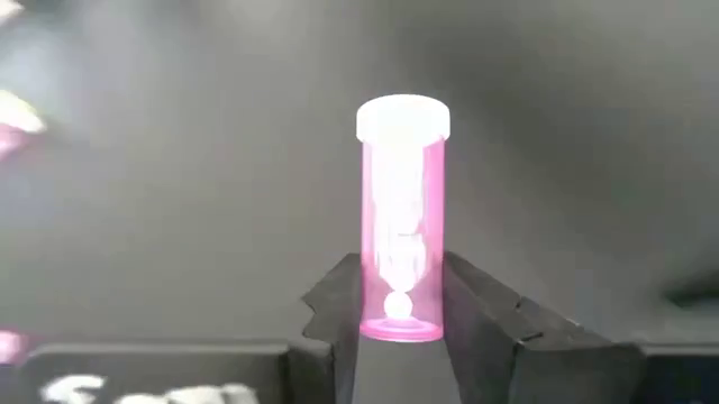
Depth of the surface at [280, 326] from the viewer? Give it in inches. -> It's roughly 2.5 in from the lens.
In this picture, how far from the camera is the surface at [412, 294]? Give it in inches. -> Depth: 3.6 in.
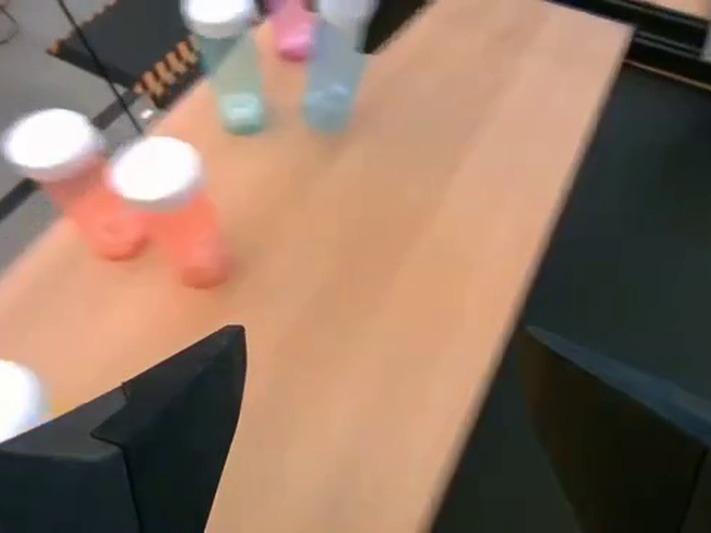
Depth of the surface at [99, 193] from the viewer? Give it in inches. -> It's roughly 6.8 in from the lens.
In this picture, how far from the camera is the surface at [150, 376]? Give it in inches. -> Depth: 3.1 in.
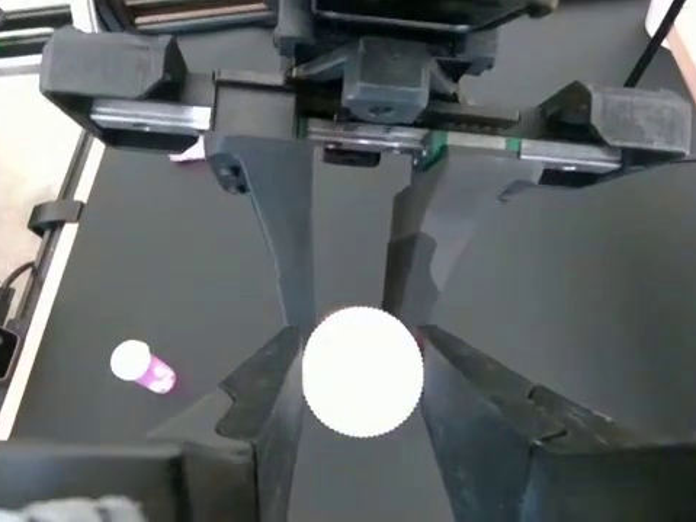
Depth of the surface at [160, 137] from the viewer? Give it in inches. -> It's roughly 6.5 in from the lens.
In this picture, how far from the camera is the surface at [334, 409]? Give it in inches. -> Depth: 4.1 in.
